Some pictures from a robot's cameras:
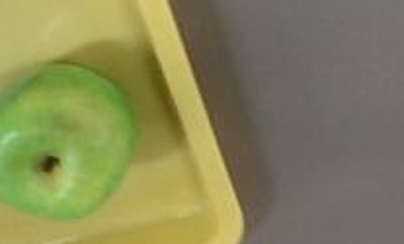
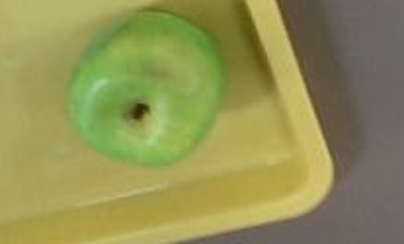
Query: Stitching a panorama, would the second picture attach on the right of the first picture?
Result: No.
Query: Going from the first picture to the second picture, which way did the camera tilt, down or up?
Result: Down.
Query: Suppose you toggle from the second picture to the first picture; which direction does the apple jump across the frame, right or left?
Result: Left.
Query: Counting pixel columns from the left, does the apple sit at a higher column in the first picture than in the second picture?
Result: No.
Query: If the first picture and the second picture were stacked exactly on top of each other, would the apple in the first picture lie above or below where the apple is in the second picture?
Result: Below.
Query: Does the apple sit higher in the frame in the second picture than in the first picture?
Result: Yes.
